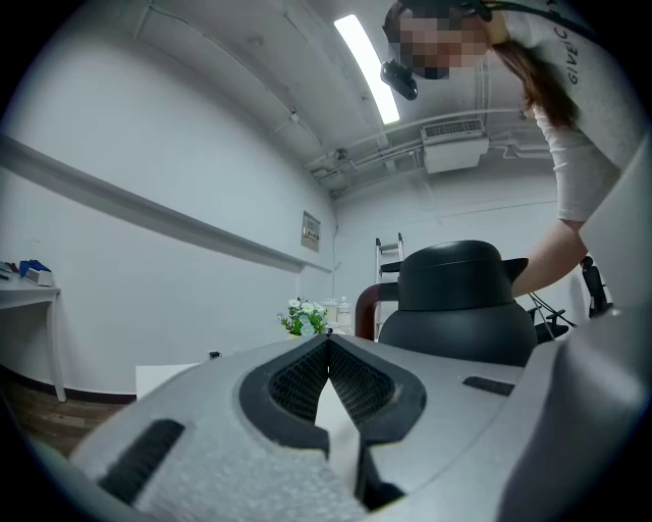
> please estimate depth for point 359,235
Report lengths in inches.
About 105.3 in.
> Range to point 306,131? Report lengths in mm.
About 1643 mm.
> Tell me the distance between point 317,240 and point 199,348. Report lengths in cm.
About 202.8 cm.
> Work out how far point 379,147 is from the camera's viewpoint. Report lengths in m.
About 2.068 m.
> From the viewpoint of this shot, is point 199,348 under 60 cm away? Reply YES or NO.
NO.
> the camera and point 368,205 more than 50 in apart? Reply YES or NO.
YES.
